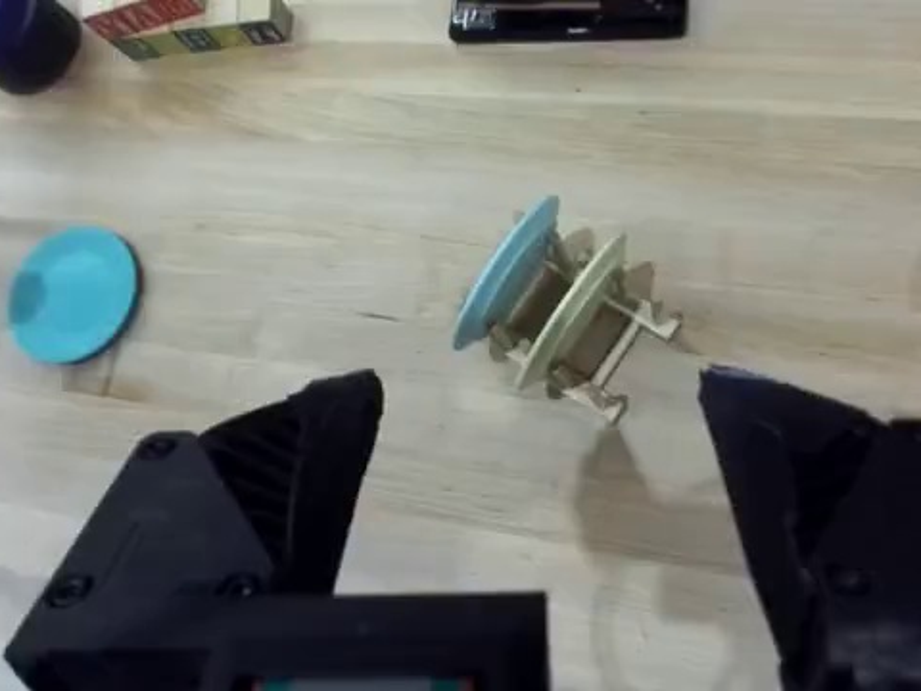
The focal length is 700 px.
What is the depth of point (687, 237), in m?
0.494
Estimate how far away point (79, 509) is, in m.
0.531
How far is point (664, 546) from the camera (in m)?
0.450
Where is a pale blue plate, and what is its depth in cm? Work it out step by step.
Position in the image: (513, 267)
Opposite edges: (459, 348), (558, 200)
Size in pixels = √((558 − 459)² + (348 − 200)²) = 178 px
Physical size ≈ 10.7 cm
Depth = focal length × physical size ÷ size in pixels = 700 × 10.7 ÷ 178 = 42.1 cm
